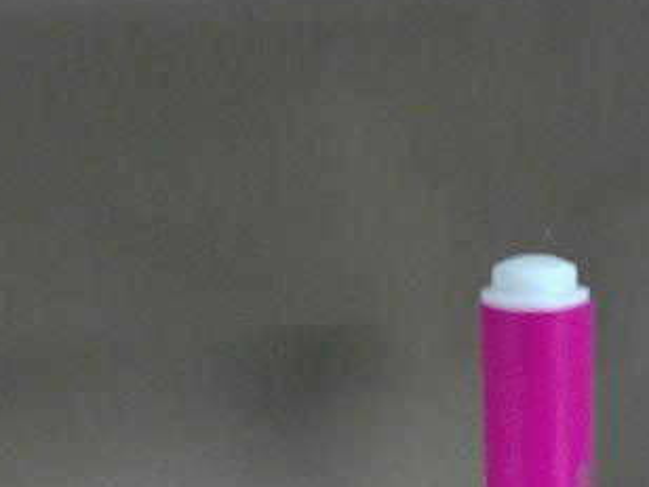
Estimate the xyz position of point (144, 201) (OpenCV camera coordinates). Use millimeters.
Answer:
(-30, -7, 169)

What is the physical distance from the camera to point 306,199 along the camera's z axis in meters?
0.164

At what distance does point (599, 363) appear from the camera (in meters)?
0.159

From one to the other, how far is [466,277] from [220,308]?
0.138 ft

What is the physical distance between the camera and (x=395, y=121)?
16.0cm

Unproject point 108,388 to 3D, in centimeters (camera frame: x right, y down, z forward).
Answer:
(-3.7, 2.5, 17.4)

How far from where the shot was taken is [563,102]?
154 mm

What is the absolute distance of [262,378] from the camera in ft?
0.554

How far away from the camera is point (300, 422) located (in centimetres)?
16.9

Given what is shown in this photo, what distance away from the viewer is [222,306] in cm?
16.9

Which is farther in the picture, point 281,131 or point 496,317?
point 281,131

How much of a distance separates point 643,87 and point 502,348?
1.97 inches

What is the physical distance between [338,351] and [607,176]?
0.176 ft

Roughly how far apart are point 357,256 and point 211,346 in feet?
0.098

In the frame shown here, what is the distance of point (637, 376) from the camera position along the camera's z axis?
157 millimetres

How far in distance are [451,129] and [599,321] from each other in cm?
4.0

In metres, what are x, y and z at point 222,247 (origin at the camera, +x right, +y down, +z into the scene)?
(-0.017, 0.001, 0.168)

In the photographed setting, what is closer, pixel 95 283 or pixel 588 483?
pixel 588 483

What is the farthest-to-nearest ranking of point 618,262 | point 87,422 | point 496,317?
point 87,422 > point 618,262 > point 496,317

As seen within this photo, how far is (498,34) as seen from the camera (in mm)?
155

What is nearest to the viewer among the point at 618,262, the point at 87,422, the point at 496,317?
the point at 496,317

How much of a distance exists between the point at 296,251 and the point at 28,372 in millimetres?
52

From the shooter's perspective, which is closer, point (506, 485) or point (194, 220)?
point (506, 485)
